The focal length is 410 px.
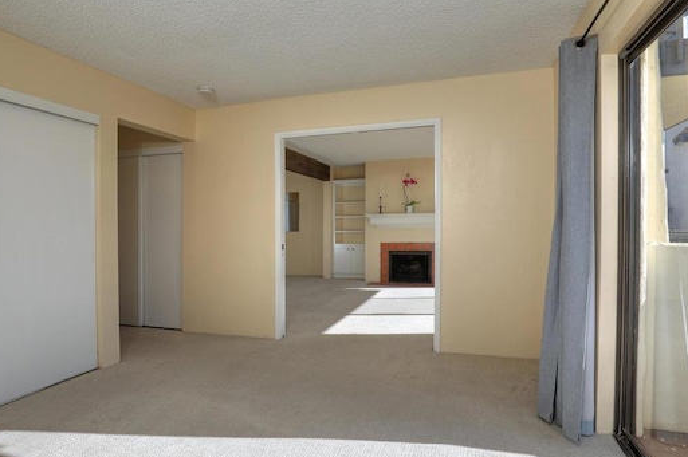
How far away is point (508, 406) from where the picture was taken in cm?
252

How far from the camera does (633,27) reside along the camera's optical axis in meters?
1.94

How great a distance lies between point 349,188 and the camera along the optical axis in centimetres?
929

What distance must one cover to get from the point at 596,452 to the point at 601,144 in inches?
61.0

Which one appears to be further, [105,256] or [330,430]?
[105,256]

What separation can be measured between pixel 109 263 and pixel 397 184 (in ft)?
19.4

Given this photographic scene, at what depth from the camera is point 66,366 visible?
3.06 m

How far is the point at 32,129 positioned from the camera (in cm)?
289

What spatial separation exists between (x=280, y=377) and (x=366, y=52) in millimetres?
2482

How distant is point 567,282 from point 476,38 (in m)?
1.74

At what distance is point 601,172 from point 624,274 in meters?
0.54

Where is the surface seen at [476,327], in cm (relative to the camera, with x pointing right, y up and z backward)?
(117, -88, -362)

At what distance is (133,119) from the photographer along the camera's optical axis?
12.0ft

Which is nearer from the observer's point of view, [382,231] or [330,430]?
[330,430]

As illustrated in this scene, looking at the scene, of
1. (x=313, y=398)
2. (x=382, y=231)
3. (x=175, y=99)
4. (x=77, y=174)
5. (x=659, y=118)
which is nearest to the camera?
(x=659, y=118)

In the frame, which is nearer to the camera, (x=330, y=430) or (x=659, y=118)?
(x=659, y=118)

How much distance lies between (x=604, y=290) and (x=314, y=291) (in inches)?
217

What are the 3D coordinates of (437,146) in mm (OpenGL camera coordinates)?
(845, 735, -3732)

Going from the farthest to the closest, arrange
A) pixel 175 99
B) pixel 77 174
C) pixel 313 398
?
1. pixel 175 99
2. pixel 77 174
3. pixel 313 398

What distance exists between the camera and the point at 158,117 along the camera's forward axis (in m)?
3.96

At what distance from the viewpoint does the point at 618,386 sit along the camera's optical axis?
2.14 m

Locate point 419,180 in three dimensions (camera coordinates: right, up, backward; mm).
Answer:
(1494, 957, -8234)

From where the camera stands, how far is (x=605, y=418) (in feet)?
7.12
